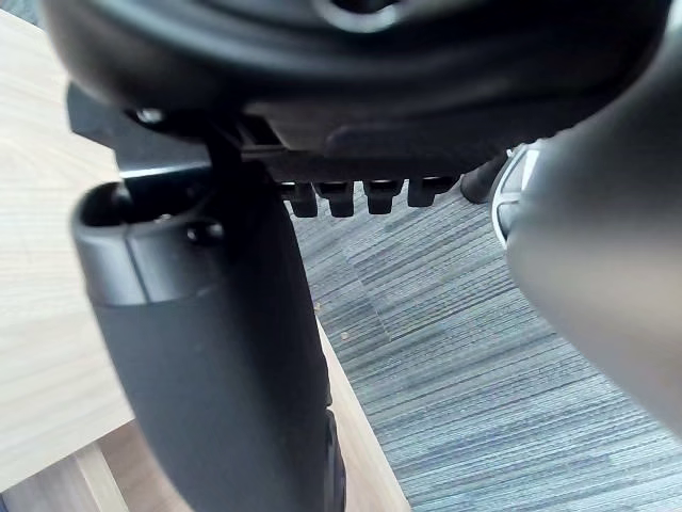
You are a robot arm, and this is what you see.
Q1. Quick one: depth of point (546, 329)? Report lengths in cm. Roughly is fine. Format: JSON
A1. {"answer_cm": 55}

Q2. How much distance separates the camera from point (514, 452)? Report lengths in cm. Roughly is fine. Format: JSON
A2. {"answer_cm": 58}

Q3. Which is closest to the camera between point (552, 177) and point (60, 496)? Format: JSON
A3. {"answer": "point (552, 177)"}

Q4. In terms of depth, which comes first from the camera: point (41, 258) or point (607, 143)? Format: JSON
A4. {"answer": "point (607, 143)"}

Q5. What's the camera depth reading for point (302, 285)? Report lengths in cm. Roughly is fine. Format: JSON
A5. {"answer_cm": 8}

